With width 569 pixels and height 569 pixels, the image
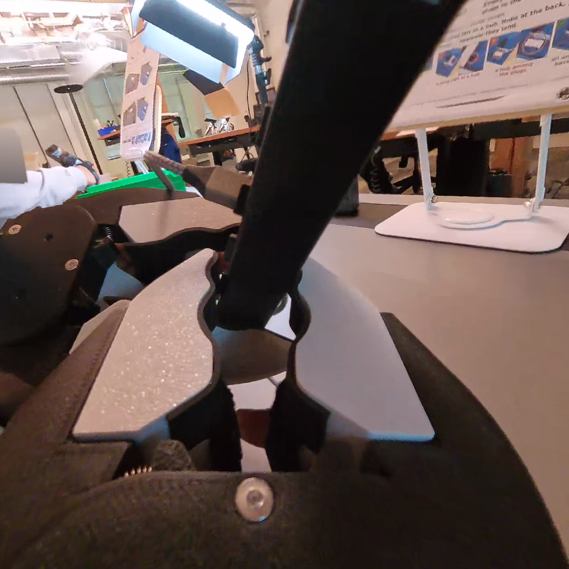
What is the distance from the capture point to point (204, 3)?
70.5 cm

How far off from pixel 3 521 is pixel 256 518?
3.9 cm

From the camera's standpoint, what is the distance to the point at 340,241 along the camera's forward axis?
1.727 feet

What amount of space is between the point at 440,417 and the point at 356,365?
19mm

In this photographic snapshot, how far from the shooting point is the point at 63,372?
0.07m

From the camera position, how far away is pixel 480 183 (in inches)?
74.16

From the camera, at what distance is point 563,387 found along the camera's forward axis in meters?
0.24

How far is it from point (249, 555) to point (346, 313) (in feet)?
0.20

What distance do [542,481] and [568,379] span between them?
0.289 ft

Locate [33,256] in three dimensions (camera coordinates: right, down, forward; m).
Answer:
(-0.115, -0.013, 0.138)

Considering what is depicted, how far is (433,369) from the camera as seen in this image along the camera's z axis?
81 millimetres

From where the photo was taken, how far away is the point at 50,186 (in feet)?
2.72

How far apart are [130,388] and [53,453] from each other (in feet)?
0.06

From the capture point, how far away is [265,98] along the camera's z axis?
35.55 inches

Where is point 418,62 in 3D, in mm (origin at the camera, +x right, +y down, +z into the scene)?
(20, -34, 52)

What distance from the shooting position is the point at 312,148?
0.06 m

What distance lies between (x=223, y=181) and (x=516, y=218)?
1.641 feet

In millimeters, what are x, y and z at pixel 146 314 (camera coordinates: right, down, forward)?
(-39, 8, 89)
